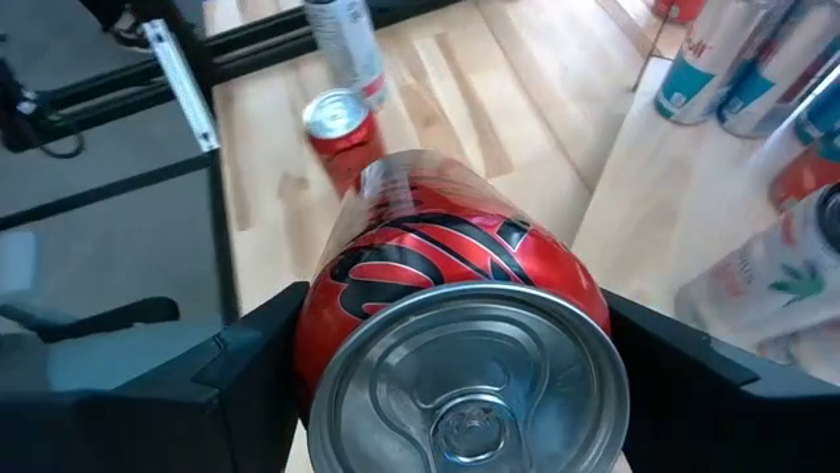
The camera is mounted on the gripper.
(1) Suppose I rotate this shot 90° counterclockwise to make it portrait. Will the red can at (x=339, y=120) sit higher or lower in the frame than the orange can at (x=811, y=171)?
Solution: lower
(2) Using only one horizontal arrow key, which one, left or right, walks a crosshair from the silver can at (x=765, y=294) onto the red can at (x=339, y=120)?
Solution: left
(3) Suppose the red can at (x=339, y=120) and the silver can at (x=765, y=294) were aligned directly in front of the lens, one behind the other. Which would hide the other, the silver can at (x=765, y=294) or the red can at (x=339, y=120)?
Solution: the silver can
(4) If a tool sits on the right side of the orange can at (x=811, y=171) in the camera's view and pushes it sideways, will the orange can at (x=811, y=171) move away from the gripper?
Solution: no
